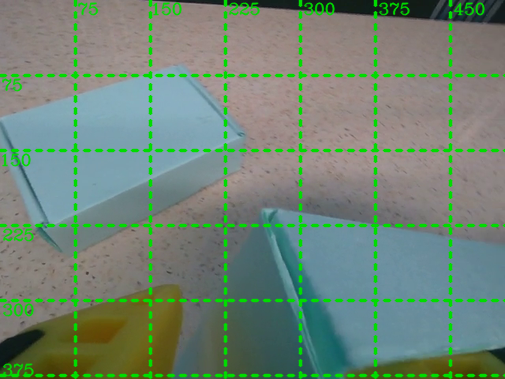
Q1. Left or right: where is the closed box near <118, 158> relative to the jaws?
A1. Left

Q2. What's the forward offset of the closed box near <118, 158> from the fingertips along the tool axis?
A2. Roughly 12.9 centimeters

